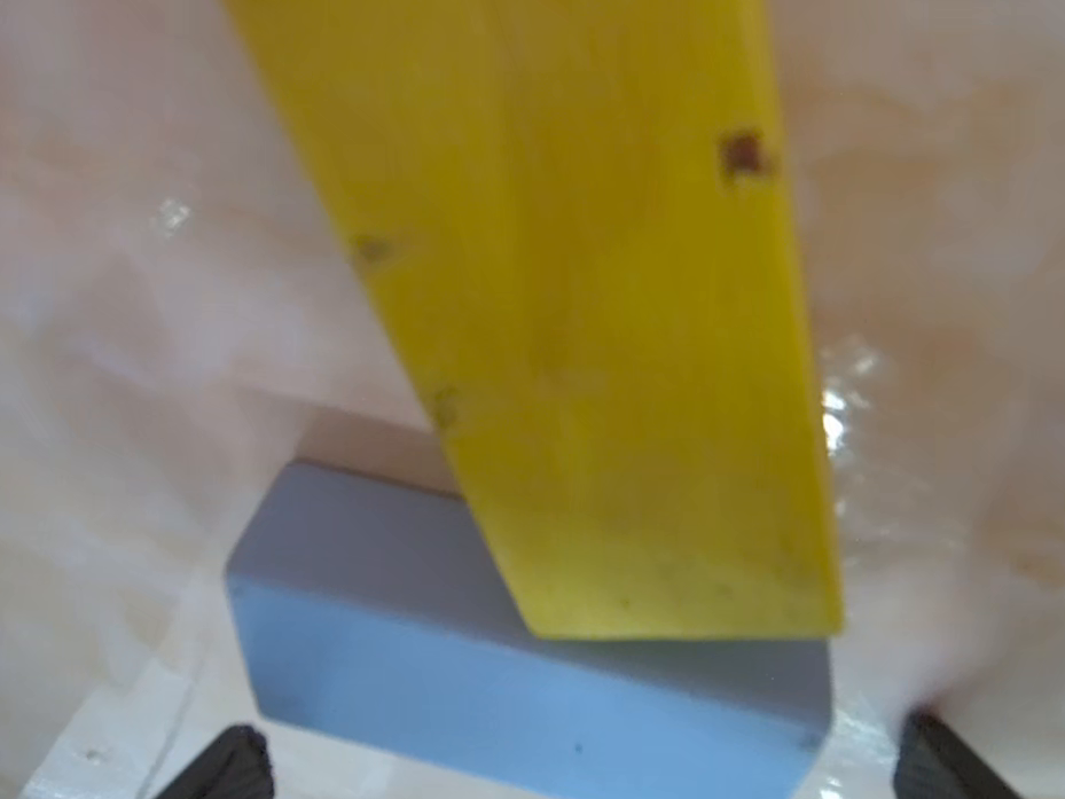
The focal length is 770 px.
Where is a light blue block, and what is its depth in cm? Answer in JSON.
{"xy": [397, 658], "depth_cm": 8.2}
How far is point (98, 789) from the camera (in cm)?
16.8
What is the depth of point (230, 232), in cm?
7.3
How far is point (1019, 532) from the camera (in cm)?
7.8
